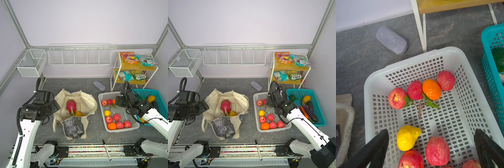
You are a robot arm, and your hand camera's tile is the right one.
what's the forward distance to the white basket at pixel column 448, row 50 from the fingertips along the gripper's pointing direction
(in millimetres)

approximately 186 mm

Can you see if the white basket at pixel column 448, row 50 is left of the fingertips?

no

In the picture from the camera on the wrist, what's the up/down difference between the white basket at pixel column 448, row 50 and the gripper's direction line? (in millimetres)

up 45 mm

